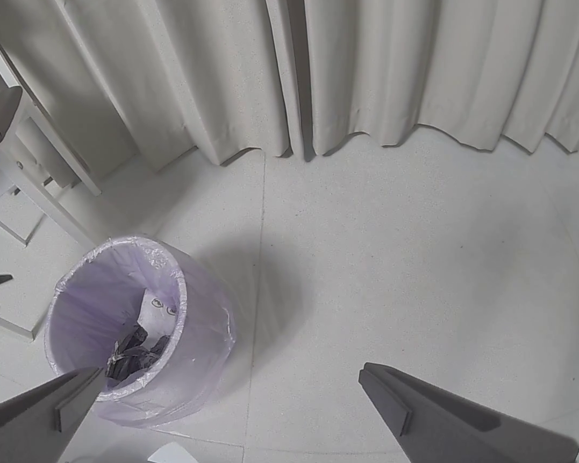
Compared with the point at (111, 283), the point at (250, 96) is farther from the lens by 24.0 centimeters.
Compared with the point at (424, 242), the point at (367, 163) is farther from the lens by 13.6 centimeters.
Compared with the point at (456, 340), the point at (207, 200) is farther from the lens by 23.0 centimeters.
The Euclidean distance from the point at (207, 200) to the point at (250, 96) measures 28.5 centimeters.
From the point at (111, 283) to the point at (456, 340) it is 61.5 centimeters.
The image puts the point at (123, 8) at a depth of 43.3 centimeters.
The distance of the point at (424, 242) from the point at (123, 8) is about 83.0 centimeters.
